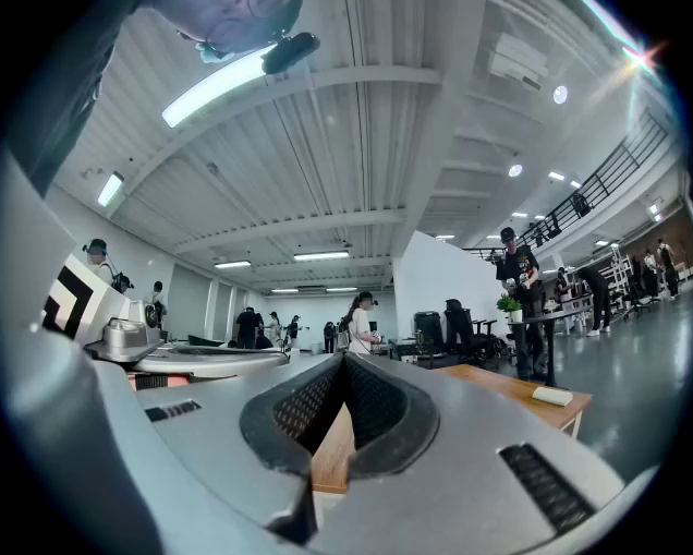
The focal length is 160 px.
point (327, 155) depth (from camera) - 158 centimetres.
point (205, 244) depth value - 286 centimetres.
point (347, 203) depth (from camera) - 234 centimetres.
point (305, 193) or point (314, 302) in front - Point (305, 193).
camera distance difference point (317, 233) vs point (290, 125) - 189 centimetres.
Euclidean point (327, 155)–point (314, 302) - 485 centimetres.
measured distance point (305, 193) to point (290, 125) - 96 centimetres.
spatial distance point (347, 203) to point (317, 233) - 98 centimetres.
